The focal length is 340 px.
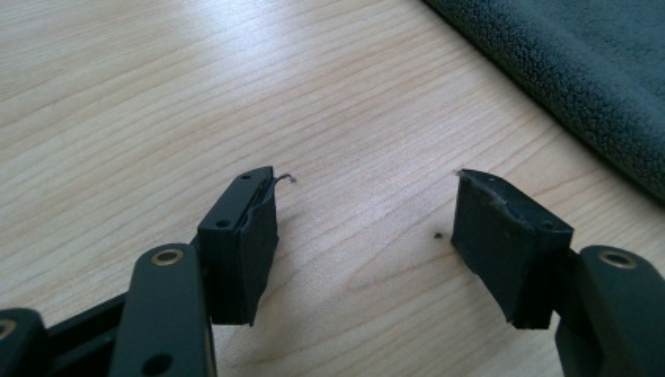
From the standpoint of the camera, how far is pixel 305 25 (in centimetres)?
15.7

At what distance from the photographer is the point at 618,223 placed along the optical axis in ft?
0.369

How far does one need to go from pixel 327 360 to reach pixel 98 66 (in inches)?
5.88

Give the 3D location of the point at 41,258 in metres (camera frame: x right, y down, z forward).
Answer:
(-0.091, 0.022, 0.106)

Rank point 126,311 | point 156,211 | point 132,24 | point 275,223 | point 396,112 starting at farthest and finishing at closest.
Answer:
point 132,24 > point 396,112 > point 156,211 > point 275,223 > point 126,311

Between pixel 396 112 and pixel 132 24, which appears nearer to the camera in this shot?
pixel 396 112

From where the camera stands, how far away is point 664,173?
110 mm

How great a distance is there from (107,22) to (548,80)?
194 millimetres

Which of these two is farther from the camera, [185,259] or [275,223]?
[275,223]

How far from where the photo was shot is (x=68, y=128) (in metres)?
0.129

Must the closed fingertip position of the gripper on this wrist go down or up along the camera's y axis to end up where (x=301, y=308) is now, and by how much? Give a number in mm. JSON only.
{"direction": "down", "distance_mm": 33}

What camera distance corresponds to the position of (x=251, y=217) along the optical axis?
0.238ft

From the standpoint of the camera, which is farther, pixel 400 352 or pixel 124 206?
pixel 124 206

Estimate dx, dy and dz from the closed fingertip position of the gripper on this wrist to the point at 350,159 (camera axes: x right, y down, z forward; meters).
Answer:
(-0.003, -0.013, 0.012)

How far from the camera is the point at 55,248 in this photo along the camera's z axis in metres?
0.107

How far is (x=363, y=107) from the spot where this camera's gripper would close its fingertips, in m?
0.041

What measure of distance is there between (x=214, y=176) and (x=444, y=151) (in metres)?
0.084

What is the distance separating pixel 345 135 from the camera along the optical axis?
0.420 ft

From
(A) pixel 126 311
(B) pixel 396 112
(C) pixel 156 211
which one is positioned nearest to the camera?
(A) pixel 126 311

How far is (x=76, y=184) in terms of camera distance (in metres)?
0.118

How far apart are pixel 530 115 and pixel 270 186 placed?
4.25 inches

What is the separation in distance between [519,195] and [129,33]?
17.2cm

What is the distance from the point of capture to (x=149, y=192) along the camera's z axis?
0.116 meters

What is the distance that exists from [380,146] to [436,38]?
67 millimetres

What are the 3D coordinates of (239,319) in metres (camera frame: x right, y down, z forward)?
(-0.019, 0.027, 0.071)

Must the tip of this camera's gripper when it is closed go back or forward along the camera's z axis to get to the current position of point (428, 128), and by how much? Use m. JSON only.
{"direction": "forward", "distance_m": 0.018}

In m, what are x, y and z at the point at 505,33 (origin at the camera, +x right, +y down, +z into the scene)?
(0.071, -0.063, 0.139)
